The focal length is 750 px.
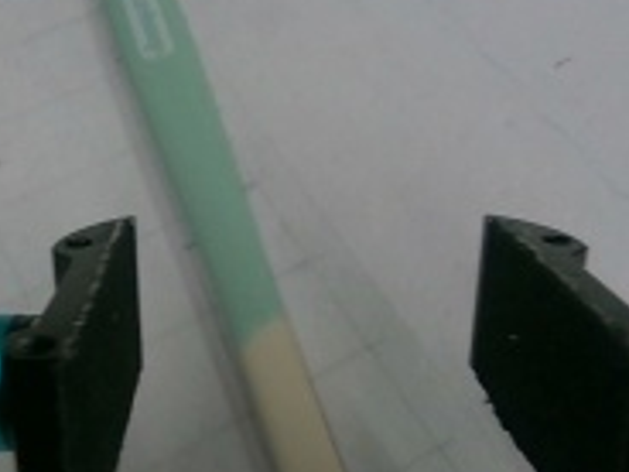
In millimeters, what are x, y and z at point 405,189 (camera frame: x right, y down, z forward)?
(17, -9, 145)

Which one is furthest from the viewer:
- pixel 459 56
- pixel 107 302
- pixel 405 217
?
pixel 459 56

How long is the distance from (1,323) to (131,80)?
8.8 centimetres

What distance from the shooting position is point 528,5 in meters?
0.17

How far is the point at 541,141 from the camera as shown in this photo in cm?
15.3

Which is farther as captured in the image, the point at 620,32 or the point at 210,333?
the point at 620,32

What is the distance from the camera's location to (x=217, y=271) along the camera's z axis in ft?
0.43

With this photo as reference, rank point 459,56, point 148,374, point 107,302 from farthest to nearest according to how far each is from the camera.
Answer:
point 459,56 → point 148,374 → point 107,302

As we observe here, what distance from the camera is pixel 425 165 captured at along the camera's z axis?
0.15m

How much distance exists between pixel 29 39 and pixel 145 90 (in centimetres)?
3.2

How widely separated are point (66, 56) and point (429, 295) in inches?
3.59

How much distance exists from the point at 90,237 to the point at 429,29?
4.05 inches

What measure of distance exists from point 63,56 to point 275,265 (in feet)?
0.22

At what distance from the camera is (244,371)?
12.2 centimetres

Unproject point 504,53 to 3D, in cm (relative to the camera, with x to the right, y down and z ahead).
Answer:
(4.0, -3.9, 16.5)

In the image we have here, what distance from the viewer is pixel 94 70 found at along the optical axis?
15.5cm

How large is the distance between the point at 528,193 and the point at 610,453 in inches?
3.07

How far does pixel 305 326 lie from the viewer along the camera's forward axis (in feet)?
0.42

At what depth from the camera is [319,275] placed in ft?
0.44

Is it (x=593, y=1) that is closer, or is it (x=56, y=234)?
(x=56, y=234)

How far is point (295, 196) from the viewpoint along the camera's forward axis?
5.58 inches

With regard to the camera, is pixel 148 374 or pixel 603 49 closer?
pixel 148 374

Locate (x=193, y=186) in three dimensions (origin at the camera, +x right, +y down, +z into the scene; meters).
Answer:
(-0.023, -0.009, 0.138)
